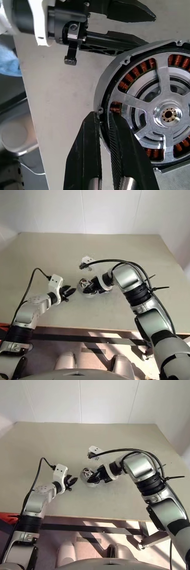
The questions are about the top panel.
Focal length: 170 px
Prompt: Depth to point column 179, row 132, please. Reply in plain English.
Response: In camera coordinates, point column 179, row 132 has a depth of 0.107 m.

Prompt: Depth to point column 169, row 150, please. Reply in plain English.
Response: In camera coordinates, point column 169, row 150 has a depth of 0.106 m.

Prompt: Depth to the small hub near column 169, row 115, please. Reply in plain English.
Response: In camera coordinates, the small hub near column 169, row 115 has a depth of 0.102 m.

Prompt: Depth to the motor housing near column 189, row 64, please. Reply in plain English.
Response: In camera coordinates, the motor housing near column 189, row 64 has a depth of 0.099 m.

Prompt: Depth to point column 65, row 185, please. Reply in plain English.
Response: In camera coordinates, point column 65, row 185 has a depth of 0.058 m.

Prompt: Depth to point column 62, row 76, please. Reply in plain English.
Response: In camera coordinates, point column 62, row 76 has a depth of 0.220 m.

